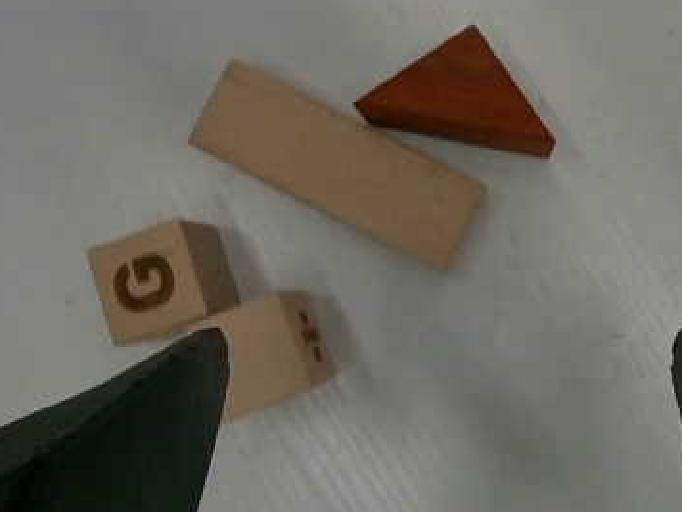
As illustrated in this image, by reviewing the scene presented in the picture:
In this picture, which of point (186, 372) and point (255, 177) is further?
point (255, 177)

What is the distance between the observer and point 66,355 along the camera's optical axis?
0.260 metres

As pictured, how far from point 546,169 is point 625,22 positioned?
5.3 centimetres

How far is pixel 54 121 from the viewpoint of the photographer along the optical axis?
0.265 metres

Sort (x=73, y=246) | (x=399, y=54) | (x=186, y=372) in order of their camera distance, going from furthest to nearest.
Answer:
(x=73, y=246) → (x=399, y=54) → (x=186, y=372)

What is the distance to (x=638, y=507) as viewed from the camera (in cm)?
21.9

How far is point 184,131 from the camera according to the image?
255 mm

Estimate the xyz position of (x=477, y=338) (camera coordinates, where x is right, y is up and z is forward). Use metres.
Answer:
(0.043, -0.026, 0.232)

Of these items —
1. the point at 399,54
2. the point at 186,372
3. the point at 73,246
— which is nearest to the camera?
the point at 186,372

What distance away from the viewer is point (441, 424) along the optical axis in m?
0.233

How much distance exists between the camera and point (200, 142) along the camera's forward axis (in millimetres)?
242

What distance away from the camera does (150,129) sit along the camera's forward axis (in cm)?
25.8

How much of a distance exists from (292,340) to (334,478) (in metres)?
0.053

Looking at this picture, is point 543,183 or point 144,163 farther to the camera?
point 144,163

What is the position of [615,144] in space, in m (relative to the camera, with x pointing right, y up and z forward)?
(0.086, 0.035, 0.225)

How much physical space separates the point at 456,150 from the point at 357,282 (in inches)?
2.06

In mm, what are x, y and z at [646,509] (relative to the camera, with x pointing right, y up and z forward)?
(92, -77, 218)

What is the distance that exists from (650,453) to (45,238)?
20.5cm

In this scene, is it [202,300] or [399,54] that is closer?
[202,300]

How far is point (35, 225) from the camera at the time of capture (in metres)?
0.264

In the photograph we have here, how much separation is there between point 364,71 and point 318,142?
0.099 feet

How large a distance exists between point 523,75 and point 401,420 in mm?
115

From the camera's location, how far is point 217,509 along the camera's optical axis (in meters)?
0.247
